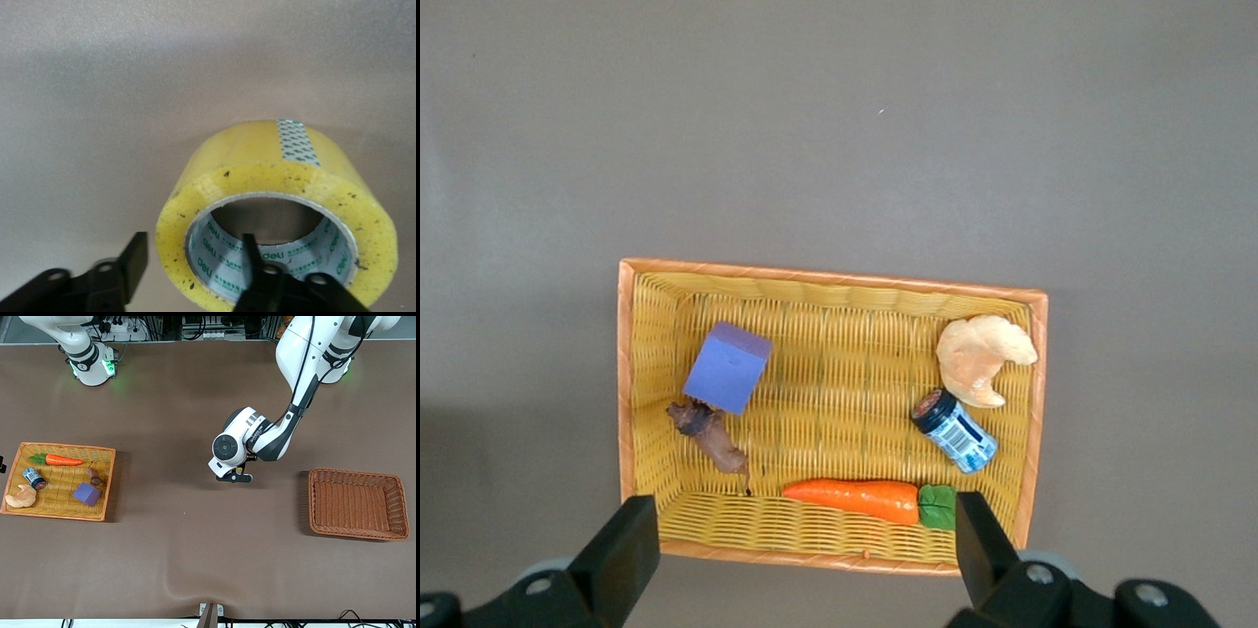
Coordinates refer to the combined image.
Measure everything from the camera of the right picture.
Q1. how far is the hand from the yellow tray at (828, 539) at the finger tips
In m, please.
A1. 0.384

